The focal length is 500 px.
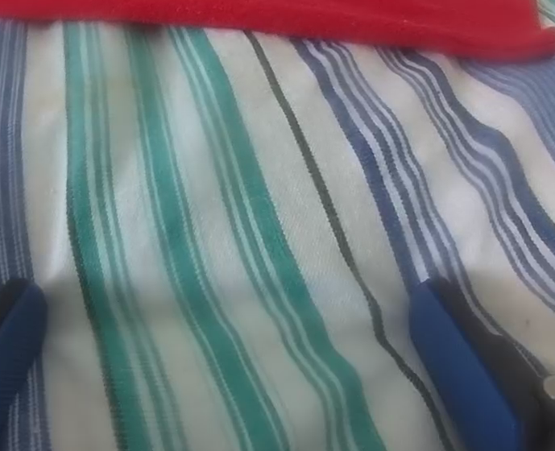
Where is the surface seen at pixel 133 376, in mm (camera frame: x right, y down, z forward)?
(-25, 27, 82)

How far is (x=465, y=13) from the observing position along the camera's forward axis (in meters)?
0.172

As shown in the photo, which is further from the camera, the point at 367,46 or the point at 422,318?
the point at 367,46

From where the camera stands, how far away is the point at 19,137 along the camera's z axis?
0.117 metres

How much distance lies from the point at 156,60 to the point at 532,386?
13.4cm

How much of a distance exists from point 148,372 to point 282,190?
5.1 cm

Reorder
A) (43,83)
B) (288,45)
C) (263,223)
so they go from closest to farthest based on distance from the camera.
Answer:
(263,223) → (43,83) → (288,45)

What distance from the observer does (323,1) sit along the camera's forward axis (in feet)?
0.546

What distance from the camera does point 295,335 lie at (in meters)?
0.091

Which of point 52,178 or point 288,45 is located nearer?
point 52,178

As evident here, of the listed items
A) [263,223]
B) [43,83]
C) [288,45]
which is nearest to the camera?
[263,223]

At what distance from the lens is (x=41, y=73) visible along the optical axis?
137 mm

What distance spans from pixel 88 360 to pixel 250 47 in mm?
111

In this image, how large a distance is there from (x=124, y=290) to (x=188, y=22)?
0.106 meters

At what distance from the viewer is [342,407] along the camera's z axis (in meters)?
0.082

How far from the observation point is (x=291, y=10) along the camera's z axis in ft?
0.523

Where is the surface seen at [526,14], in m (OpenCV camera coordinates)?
(0.106, -0.083, 0.174)

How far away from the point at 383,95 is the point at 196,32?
6.7 cm

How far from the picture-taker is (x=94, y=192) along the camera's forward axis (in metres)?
0.108

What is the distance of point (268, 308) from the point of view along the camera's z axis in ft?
0.307

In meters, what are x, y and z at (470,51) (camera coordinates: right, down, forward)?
(0.071, -0.060, 0.160)

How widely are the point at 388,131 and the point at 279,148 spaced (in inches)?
1.24

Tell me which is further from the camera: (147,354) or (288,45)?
(288,45)
